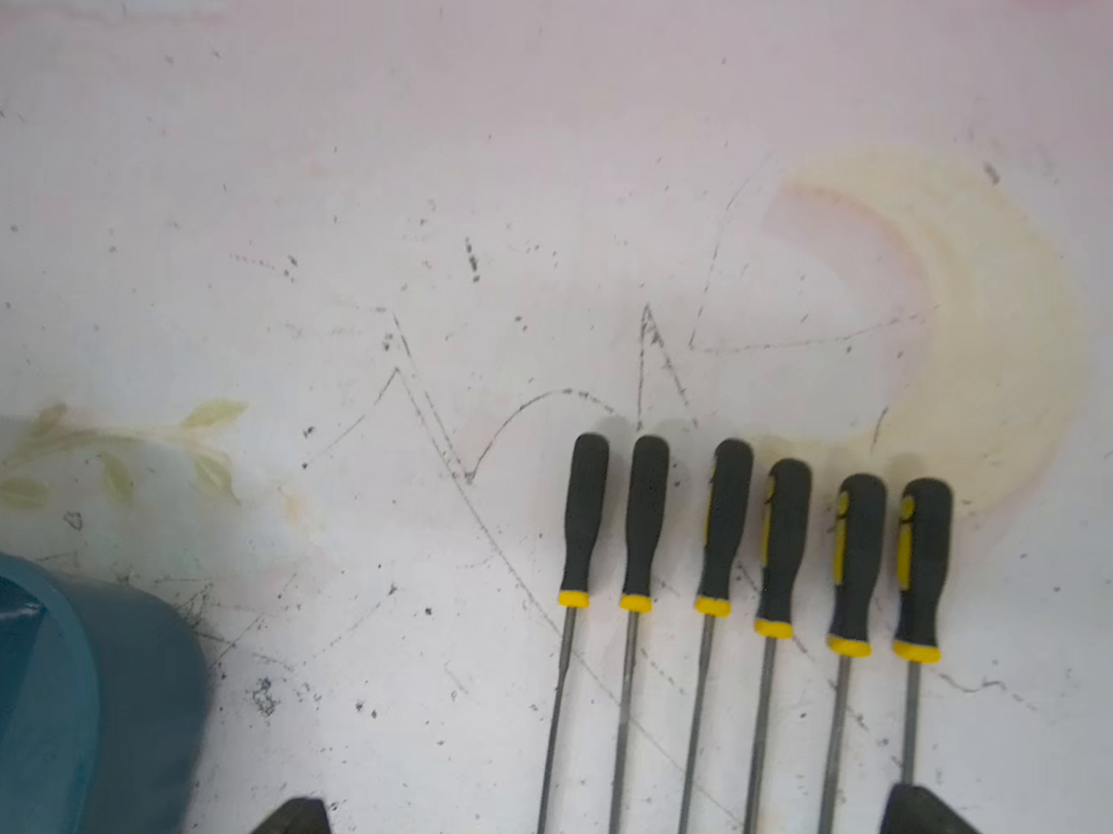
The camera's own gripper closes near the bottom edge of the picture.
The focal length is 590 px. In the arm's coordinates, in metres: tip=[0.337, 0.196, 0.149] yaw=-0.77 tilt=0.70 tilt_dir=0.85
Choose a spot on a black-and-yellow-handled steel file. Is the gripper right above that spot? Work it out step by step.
Black-and-yellow-handled steel file: at (587, 479)
Where the gripper would land: (618, 719)
Offset right in the picture: about -0.011 m
Offset up in the picture: about 0.082 m
Picture right, in the arm's axes = (cos(yaw), sin(yaw)) = (cos(-0.77), sin(-0.77)) = (0.718, -0.696)
Picture up, in the arm's axes = (-sin(yaw), cos(yaw)) = (0.696, 0.718)
Move = offset right * picture right + offset up * picture up = -0.011 * (0.718, -0.696) + 0.082 * (0.696, 0.718) = (0.049, 0.067) m
Goal = tip + move = (0.337, 0.196) + (0.049, 0.067) = (0.386, 0.263) m
Length of the move = sqrt(0.049^2 + 0.067^2) = 0.083 m
Lined up (within 0.02 m)? 0.083 >= 0.02, so no
